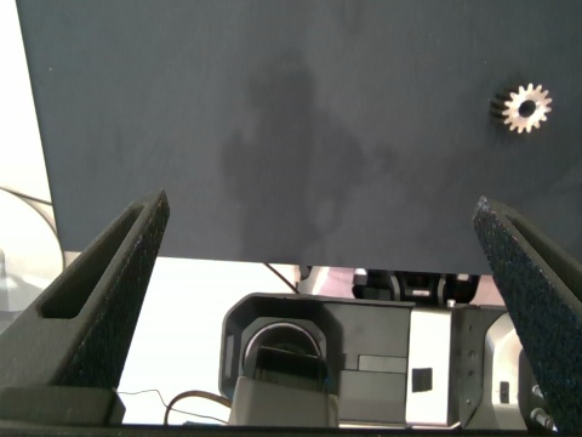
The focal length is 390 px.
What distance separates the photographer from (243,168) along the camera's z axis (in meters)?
0.39

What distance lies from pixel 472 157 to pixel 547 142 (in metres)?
0.07

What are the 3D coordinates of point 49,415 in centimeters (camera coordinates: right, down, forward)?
(-3.8, 3.1, 6.0)

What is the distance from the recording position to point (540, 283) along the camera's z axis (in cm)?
9.2

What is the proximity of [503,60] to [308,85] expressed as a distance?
17.7 cm

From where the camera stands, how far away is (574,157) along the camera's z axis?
38.4cm

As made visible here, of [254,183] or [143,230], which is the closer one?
[143,230]

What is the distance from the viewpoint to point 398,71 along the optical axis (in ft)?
1.17

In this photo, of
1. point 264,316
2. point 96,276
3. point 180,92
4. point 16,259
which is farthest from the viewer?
point 16,259

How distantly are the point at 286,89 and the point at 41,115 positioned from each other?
23.5 cm

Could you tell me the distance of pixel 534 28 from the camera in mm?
343

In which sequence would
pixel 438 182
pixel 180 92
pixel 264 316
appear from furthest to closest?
pixel 264 316
pixel 438 182
pixel 180 92

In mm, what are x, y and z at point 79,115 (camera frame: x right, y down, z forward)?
(-202, -98, 371)

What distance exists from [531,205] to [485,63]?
154 mm

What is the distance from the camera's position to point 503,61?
35.2cm

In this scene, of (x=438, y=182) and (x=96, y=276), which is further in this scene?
(x=438, y=182)

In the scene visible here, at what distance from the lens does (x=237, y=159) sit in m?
0.39

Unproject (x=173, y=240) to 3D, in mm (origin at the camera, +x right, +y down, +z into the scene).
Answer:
(-125, 24, 420)

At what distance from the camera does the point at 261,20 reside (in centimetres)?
34.1

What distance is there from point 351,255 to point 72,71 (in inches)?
12.80

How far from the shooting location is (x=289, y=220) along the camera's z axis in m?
0.41

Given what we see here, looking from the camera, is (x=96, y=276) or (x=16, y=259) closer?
(x=96, y=276)

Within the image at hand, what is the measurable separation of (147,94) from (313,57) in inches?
6.17
